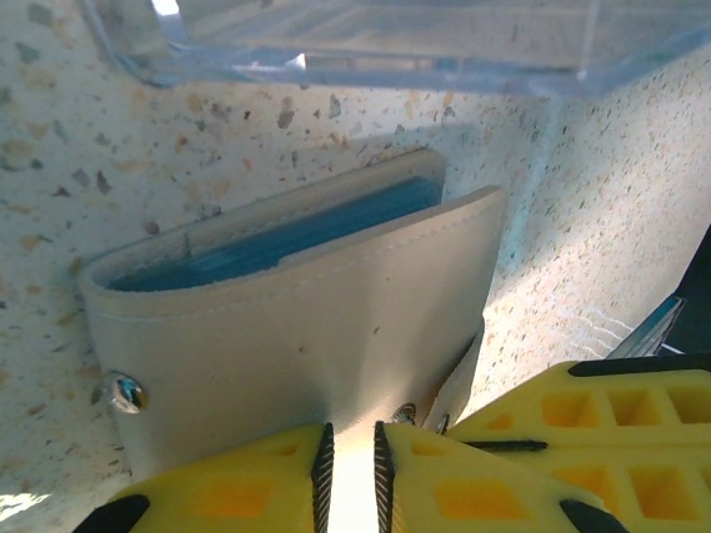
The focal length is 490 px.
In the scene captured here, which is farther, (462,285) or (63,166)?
(462,285)

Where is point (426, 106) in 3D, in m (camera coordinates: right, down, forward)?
(0.014, -0.032, 0.096)

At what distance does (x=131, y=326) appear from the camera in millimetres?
60

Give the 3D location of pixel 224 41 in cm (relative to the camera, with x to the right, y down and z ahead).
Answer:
(-1.7, -2.9, 6.2)

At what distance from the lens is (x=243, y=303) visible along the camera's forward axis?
65mm

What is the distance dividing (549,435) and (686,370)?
0.113 ft

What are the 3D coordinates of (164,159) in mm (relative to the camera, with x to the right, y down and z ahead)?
(-25, -14, 63)

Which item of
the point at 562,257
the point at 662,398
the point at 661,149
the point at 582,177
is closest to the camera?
the point at 662,398

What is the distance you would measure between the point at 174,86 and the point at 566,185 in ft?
0.457

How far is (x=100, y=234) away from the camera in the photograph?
61mm

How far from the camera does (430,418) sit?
0.117 m

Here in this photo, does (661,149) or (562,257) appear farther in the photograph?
(661,149)

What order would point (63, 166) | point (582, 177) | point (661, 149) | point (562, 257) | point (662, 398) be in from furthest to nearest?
point (661, 149), point (562, 257), point (582, 177), point (662, 398), point (63, 166)

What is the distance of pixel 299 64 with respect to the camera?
0.071 metres

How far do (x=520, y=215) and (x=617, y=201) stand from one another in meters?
0.091

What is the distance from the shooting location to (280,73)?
70 mm

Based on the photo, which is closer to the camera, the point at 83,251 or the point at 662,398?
the point at 83,251

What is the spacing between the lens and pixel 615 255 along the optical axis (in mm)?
252

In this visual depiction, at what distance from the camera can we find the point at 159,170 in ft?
0.208

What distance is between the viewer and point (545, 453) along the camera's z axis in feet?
0.304

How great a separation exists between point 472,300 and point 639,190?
0.166 m

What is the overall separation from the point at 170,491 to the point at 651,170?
0.244 metres

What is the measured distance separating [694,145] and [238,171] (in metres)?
0.288
